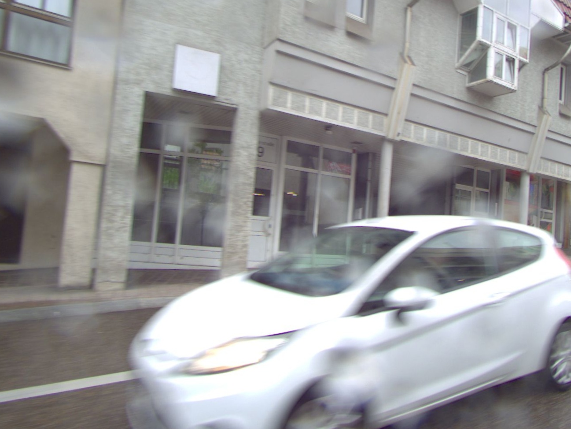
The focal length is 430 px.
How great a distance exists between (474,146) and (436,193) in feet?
9.24

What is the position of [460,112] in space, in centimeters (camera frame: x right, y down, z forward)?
(453, -253, 1084)

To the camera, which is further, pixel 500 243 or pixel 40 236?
pixel 40 236

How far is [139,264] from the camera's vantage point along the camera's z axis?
1026 cm

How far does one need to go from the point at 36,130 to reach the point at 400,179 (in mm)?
10354

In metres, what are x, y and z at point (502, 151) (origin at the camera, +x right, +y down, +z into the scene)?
(6.23, -1.72, 11.97)

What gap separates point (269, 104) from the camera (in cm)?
845

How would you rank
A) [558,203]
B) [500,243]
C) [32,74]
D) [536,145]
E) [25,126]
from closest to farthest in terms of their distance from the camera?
[500,243]
[32,74]
[25,126]
[536,145]
[558,203]

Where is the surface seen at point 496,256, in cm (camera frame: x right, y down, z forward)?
(178, 34, 355)

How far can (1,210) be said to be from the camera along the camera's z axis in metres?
9.86

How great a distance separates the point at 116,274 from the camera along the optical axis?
783 cm

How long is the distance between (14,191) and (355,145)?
8198mm

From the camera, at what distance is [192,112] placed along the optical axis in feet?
31.5

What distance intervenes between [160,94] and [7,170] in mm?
4274

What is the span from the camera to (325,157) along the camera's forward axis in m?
13.9

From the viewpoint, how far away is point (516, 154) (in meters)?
12.3

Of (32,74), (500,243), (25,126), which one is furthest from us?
(25,126)

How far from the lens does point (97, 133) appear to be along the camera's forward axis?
793 centimetres

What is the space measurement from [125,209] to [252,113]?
9.71ft

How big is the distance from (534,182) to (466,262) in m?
14.8

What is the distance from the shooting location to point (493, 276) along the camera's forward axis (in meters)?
3.58

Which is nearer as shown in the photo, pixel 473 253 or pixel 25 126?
pixel 473 253

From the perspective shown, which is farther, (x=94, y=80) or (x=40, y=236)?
(x=40, y=236)
